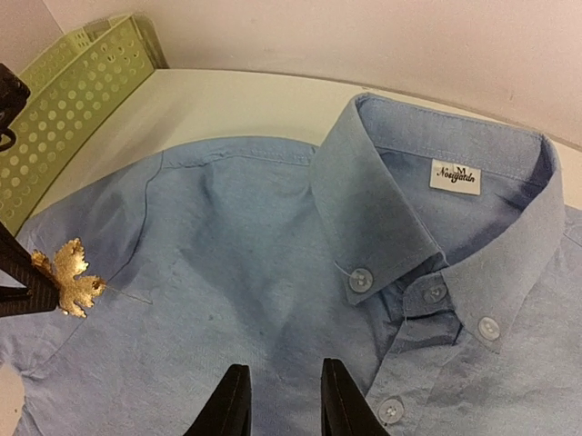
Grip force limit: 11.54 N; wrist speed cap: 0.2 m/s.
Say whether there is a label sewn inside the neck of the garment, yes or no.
Yes, there is.
Which object, the spot at <461, 253> or the spot at <326, 11>, has more distance to the camera?
the spot at <326, 11>
For this image, determine the depth of the spot at <361, 50>. No need to be exact. Write numbers in words.
twenty-four centimetres
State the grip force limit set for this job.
11.54 N
Compute the depth of the spot at <531, 293> in camera coordinates. No need to be exact. Write numbers in words.
thirteen centimetres
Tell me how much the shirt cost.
I can't tell what the shirt cost from a photo.
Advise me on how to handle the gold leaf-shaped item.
Grip it gently by its edges, watching for the thin pin-like piece sticking out of it.
How far back from the lens is the collar near <400, 209>? No need to be exact. Write numbers in words.
thirteen centimetres
